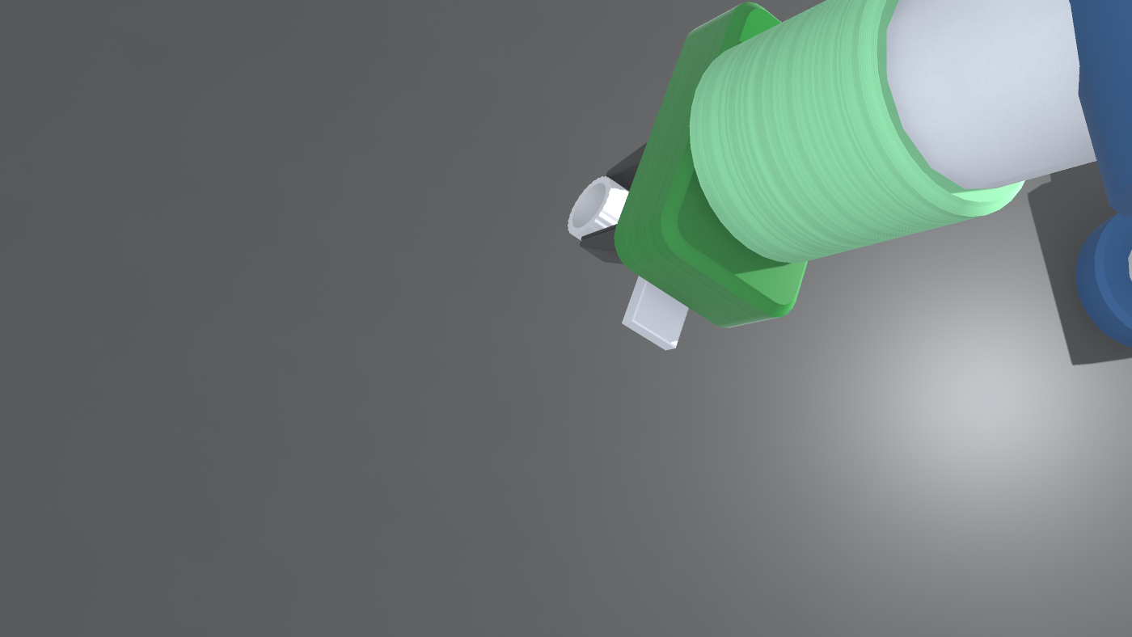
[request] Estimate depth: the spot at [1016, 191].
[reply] approx. 305 mm
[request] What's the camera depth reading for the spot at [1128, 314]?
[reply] approx. 745 mm
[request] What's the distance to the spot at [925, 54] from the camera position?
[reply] approx. 272 mm
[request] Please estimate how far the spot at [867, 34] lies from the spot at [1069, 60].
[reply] approx. 51 mm
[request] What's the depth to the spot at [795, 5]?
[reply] approx. 821 mm
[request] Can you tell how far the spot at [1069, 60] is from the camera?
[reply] approx. 245 mm
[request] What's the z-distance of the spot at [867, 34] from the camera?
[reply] approx. 282 mm
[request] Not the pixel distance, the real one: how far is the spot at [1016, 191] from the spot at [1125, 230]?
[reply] approx. 511 mm
